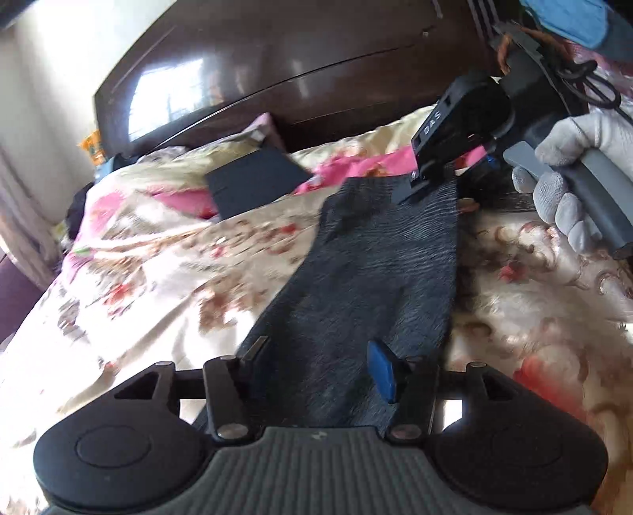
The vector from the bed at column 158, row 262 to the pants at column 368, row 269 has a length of 35.0 centimetres.
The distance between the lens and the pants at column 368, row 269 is 24.8 centimetres.
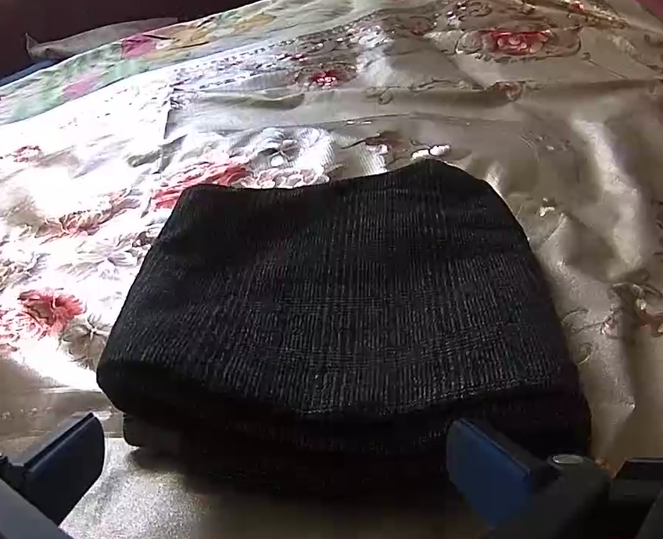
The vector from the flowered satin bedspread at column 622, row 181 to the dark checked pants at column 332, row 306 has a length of 26.3 centimetres.
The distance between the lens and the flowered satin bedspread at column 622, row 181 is 40.6 centimetres.
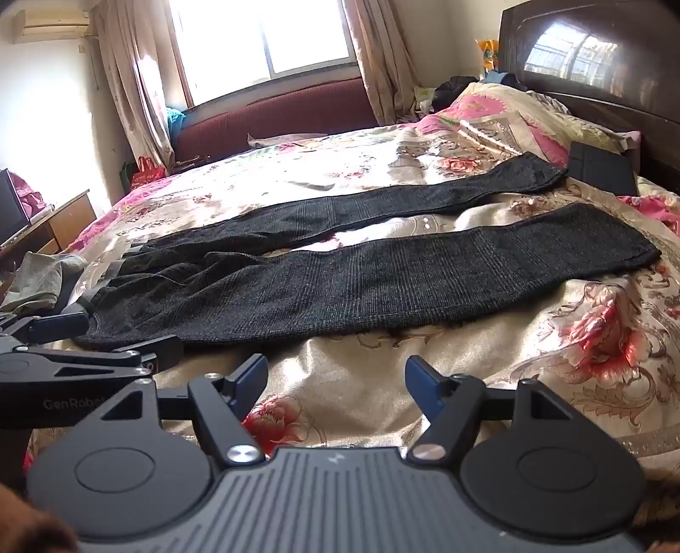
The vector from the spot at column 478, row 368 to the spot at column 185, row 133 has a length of 270.5 centimetres.
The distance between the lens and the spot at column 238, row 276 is 39.9 centimetres.
